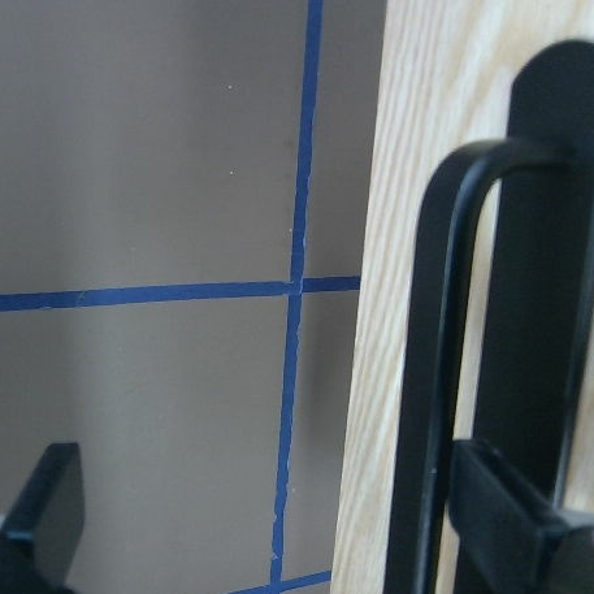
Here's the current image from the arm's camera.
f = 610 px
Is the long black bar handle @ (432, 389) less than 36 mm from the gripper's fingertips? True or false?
False
